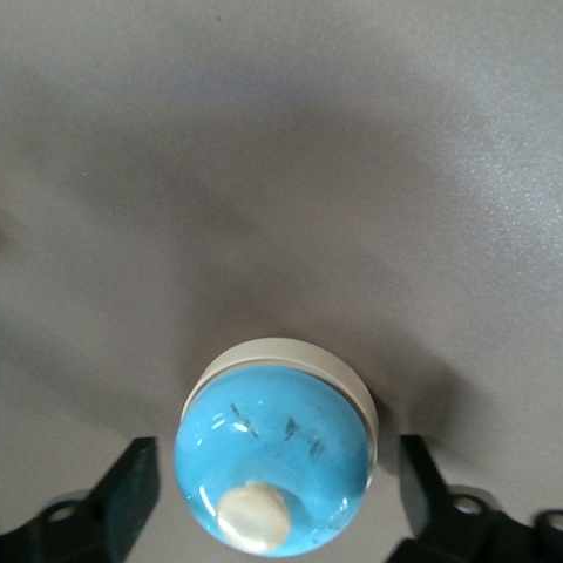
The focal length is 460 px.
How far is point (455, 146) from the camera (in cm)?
12.1
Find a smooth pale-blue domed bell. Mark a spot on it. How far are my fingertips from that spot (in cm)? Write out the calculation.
Where the fingertips would meet: at (277, 448), depth ≈ 16.4 cm
Smooth pale-blue domed bell: at (277, 434), depth ≈ 11.5 cm
Ahead = object depth − fingertip depth = 11.5 − 16.4 = -4.9 cm
Right of the fingertips ≈ 0.3 cm
Down from the fingertips ≈ -2.1 cm
Total distance = √(ahead² + right² + down²) = √((-4.9)² + 0.3² + (-2.1)²) = 5.3 cm
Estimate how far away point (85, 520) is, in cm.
10.5
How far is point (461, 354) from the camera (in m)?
0.137
